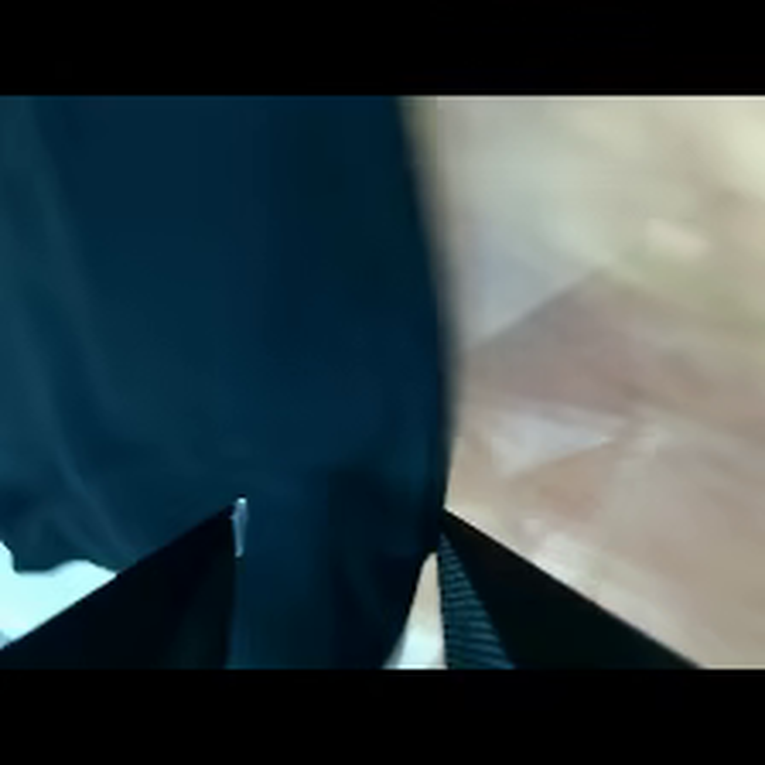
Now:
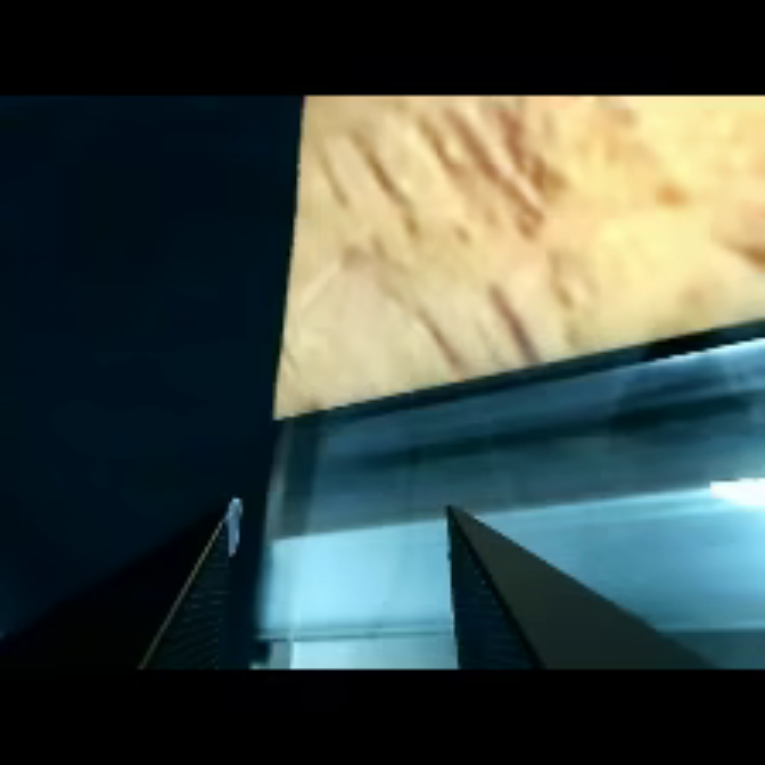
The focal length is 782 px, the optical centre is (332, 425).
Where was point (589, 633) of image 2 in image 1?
on the gripper
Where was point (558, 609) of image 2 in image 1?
on the gripper
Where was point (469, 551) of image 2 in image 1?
on the gripper
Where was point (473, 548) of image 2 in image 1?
on the gripper
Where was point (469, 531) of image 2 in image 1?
on the gripper
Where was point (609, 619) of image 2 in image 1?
on the gripper
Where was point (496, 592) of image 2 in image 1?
on the gripper
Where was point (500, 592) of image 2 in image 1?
on the gripper
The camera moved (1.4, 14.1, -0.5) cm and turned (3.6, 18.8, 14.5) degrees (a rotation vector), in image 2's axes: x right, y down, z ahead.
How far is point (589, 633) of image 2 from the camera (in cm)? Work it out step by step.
Same point in image 1: it moves with the camera, so can't triangulate
Depth by eye ≈ 13.2 cm
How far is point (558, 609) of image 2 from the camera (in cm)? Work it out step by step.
Same point in image 1: it moves with the camera, so can't triangulate
Depth by eye ≈ 14.1 cm
